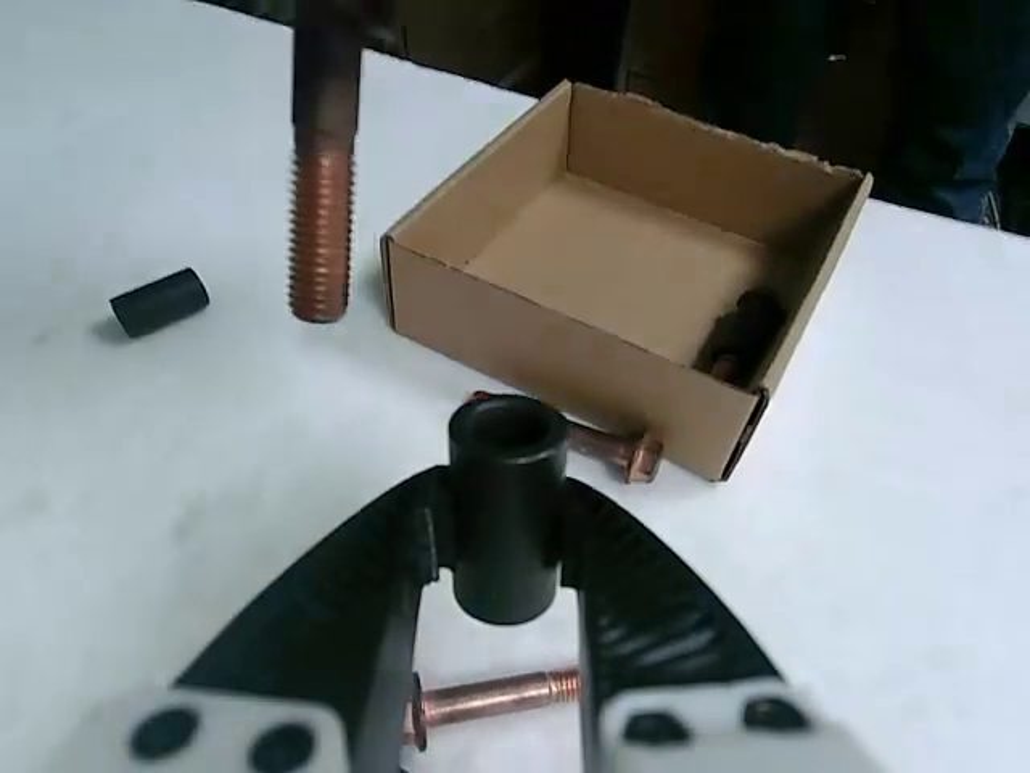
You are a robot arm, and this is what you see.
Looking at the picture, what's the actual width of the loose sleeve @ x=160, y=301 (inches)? about 0.7 in
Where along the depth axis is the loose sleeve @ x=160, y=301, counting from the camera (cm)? about 29.6 cm
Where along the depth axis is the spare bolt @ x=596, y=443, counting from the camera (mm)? about 268 mm
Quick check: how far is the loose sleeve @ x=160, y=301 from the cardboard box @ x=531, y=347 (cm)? about 15.4 cm
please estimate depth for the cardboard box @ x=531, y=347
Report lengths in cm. about 27.1 cm
